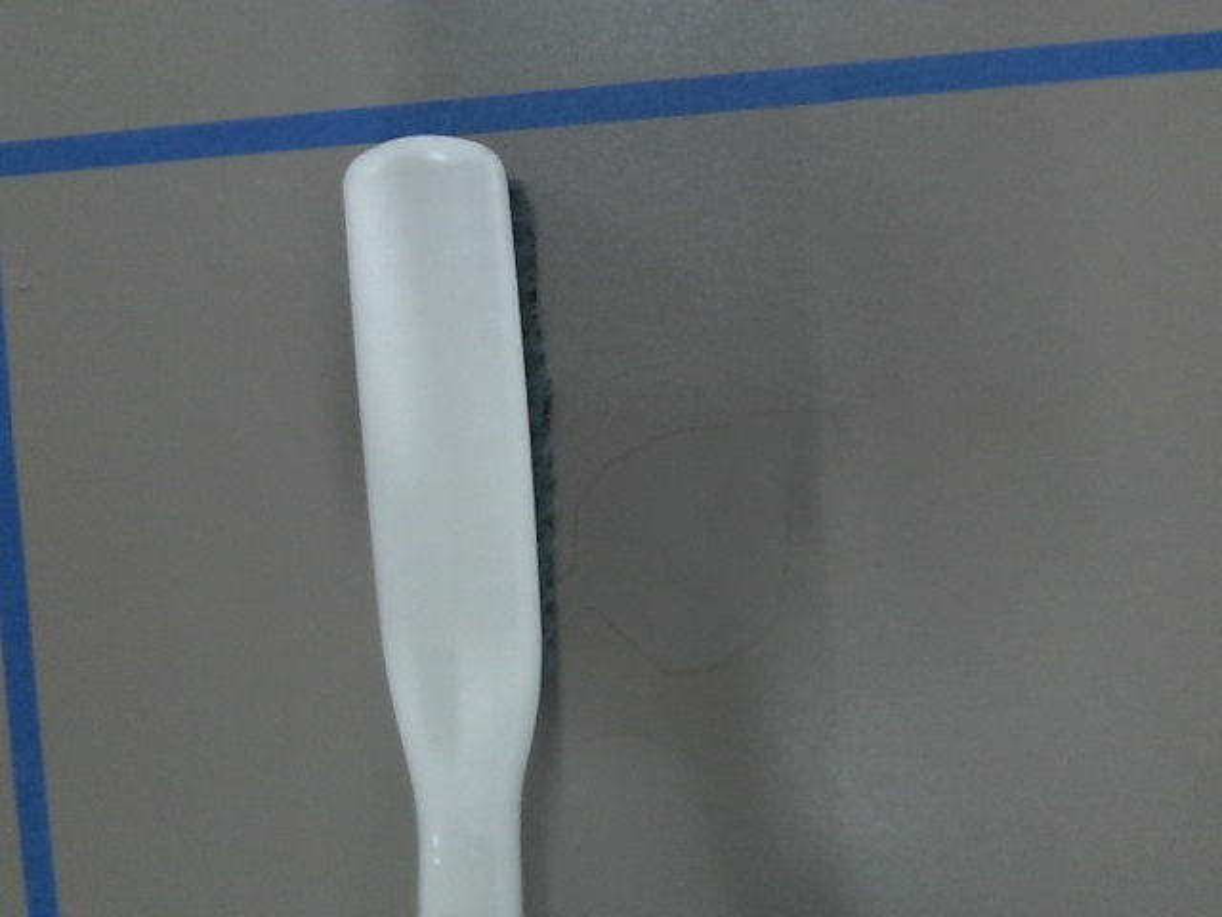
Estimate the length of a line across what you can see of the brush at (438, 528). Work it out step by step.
Physical size ~ 5.1 cm
Edge pixels: (371, 534), (550, 519)
Size in the image = sqrt((550 - 371)**2 + (534 - 519)**2) = 180 px
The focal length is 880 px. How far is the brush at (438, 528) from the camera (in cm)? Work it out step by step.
Distance = focal length * physical size / size in the image = 880 * 5.1 / 180 = 24.9 cm
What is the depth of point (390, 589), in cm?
24.1
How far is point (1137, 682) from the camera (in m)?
0.249
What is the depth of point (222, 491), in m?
0.265
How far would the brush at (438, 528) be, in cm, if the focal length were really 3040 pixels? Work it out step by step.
Distance = focal length * physical size / size in the image = 3040 * 5.1 / 180 = 86.1 cm
